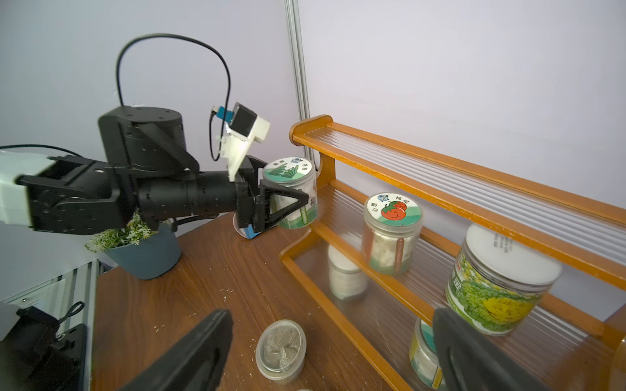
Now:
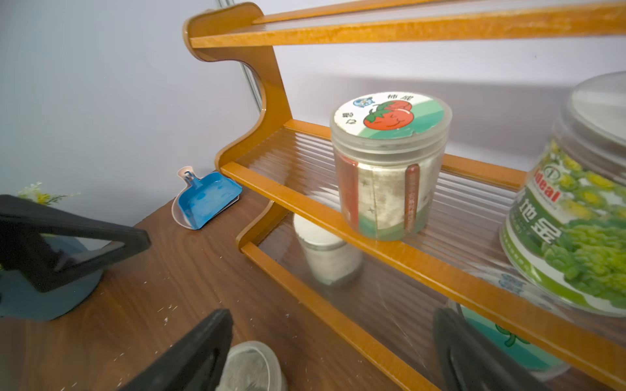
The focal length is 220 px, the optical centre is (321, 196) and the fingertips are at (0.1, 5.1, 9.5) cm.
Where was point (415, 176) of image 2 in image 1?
[401, 244]
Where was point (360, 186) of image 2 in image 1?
[374, 242]
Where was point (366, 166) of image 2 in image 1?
[378, 234]
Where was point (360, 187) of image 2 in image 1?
[373, 242]
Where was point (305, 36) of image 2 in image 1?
[358, 163]
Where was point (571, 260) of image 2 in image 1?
[465, 299]
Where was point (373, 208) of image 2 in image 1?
[378, 255]
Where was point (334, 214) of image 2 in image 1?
[356, 252]
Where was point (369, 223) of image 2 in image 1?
[375, 262]
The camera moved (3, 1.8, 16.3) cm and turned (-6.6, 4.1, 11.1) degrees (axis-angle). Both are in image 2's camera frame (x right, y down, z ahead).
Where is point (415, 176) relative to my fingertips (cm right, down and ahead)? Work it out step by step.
Same point in image 1: (401, 244)
Lens distortion: small
Without the rotation = (401, 244) rotated by (6.6, -4.1, -11.1) degrees = (388, 203)
Disparity in x = 388 - 415 = -27 px
Pixels from centre = 388 - 321 = 67 px
Depth = (focal length * move right - pixels from centre * move ahead) / disparity = (220 * 3 - 67 * 16.3) / (-27) = (660 - 1092.1) / (-27) = -432.1 / (-27) = 16.0 cm
Right of the camera = (x - centre x) * depth / focal length = (415 - 321) * 16.0 / 220 = 6.8 cm
Down from the camera = (y - centre y) * depth / focal length = (176 - 196) * 16.0 / 220 = -1.5 cm
Offset = (right, down, depth) - fingertips = (6.8, -1.5, 16.0) - (0.1, 5.1, 9.5) = (6.7, -6.6, 6.5) cm
Would the fingertips close on that exact spot? no
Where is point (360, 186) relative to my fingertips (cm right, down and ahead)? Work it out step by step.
Same point in image 1: (374, 242)
Lens distortion: small, but non-square pixels can throw off triangulation
Estimated depth ~ 16.2 cm
Right of the camera = (x - centre x) * depth / focal length = (360 - 321) * 16.2 / 220 = 2.9 cm
Down from the camera = (y - centre y) * depth / focal length = (186 - 196) * 16.2 / 220 = -0.7 cm
Offset = (right, down, depth) - fingertips = (2.9, -0.7, 16.2) - (0.1, 5.1, 9.5) = (2.8, -5.8, 6.7) cm
Would the fingertips close on that exact spot? no
